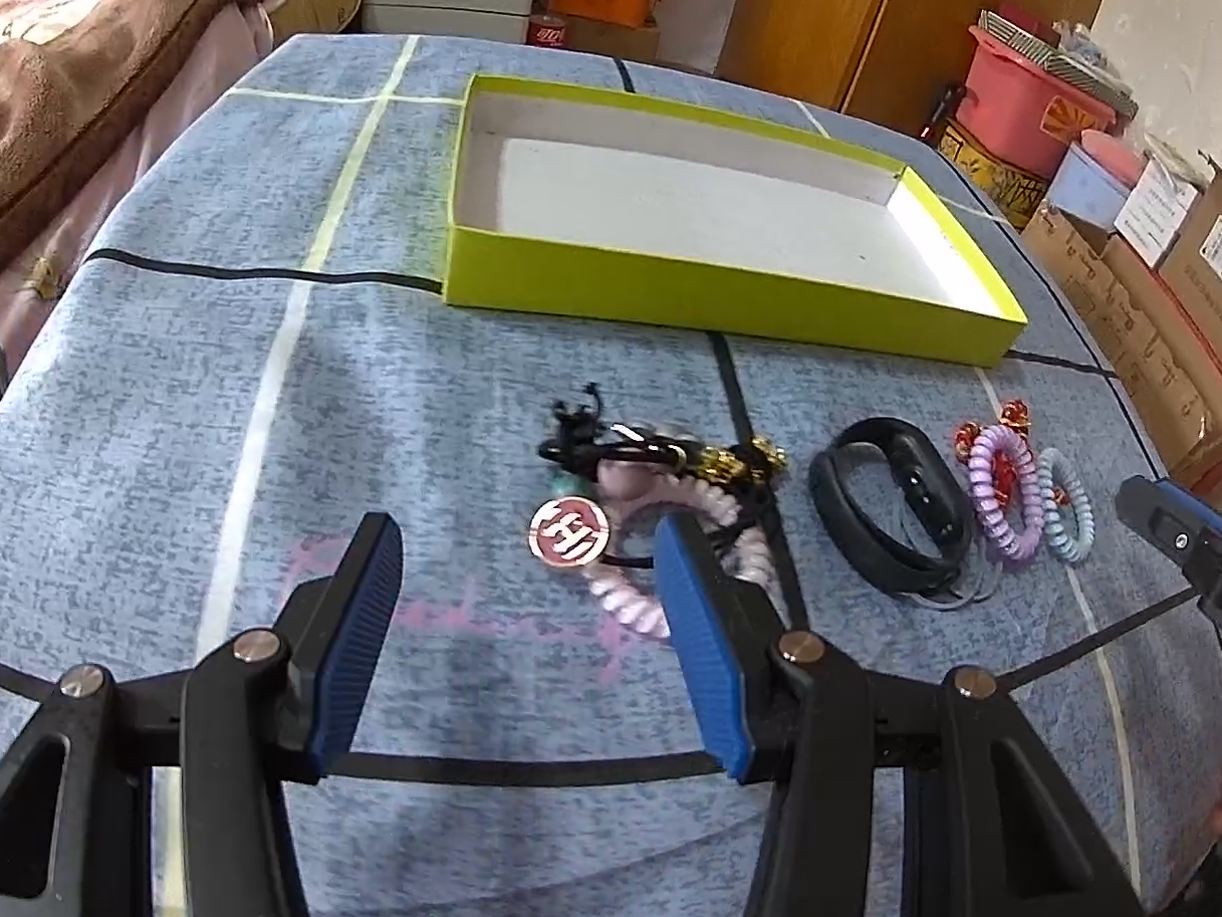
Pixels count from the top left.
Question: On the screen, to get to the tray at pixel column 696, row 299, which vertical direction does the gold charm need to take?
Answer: Up

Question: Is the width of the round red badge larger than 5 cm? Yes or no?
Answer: No

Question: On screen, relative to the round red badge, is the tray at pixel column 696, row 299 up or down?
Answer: Up

